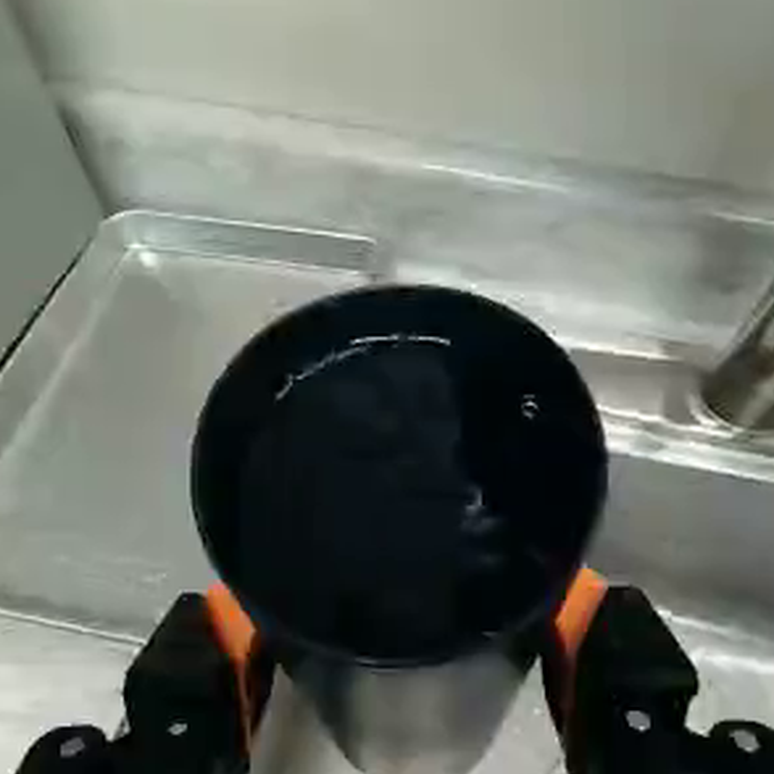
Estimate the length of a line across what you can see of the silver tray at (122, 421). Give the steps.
True size ~ 31.8 cm
Edge pixels: (18, 615), (230, 221)
Apparent size = sqrt((230 - 18)**2 + (615 - 221)**2) = 447 px
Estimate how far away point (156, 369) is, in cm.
44.8
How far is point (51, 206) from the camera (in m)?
0.426
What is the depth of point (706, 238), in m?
0.422
